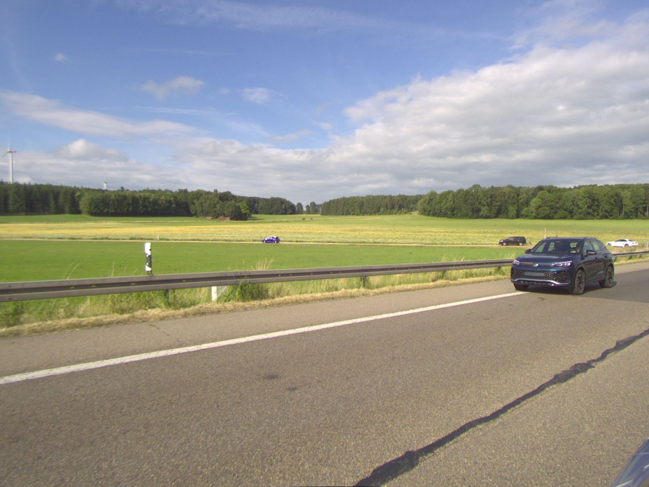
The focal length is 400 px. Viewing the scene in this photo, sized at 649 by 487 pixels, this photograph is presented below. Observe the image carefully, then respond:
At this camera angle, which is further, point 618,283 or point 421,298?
point 618,283

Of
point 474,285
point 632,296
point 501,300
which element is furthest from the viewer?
point 474,285

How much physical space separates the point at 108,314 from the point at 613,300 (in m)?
11.5

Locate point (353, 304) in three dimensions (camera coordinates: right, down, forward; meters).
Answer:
(0.67, 1.36, 9.33)

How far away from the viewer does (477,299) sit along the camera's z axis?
10.2 metres

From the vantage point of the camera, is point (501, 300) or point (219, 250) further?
point (219, 250)

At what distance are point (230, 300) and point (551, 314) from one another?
6871 mm

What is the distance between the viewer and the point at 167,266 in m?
40.0

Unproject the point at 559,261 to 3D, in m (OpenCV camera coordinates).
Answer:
(6.65, 0.48, 11.16)

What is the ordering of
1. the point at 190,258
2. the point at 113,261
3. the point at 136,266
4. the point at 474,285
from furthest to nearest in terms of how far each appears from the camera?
the point at 190,258 → the point at 113,261 → the point at 136,266 → the point at 474,285

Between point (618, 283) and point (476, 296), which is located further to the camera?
point (618, 283)

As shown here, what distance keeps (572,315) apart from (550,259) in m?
3.89

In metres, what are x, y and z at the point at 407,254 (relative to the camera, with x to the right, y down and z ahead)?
(12.15, 1.52, 58.02)

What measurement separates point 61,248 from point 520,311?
79606 mm

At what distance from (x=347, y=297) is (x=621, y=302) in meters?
6.71

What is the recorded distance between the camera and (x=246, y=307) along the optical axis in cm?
885

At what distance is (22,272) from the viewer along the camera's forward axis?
33.7 m

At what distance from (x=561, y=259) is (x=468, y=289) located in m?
2.71

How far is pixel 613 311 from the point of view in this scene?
27.1ft

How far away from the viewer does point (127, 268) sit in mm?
38415

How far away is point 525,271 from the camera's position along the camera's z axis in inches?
456

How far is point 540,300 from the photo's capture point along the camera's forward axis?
32.8 feet

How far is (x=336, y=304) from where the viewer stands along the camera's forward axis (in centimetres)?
936
